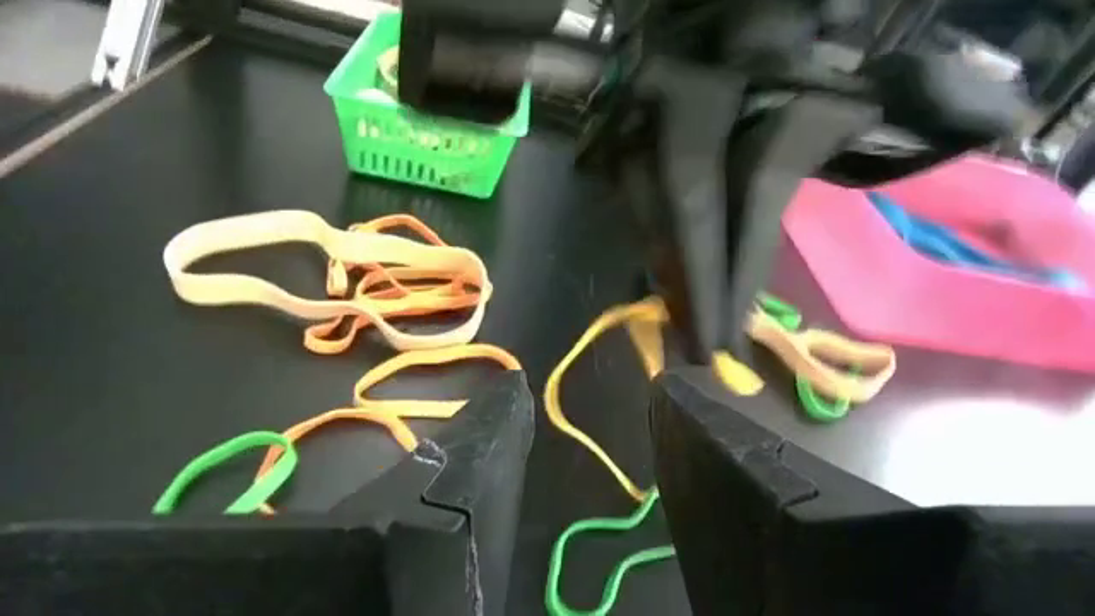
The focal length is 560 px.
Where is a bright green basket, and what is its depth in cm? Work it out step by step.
Location: (408, 146)
Endpoints: (336, 70), (505, 163)
Span in the image = sqrt((505 - 336)^2 + (163 - 70)^2) = 193 px
True span: about 10.8 cm
Depth = focal length * true span / span in the image = 560 * 10.8 / 193 = 31.3 cm
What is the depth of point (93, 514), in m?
0.174
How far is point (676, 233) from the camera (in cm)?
15.3
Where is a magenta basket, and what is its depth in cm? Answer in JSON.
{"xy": [911, 300], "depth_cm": 32.7}
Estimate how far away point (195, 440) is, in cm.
19.9
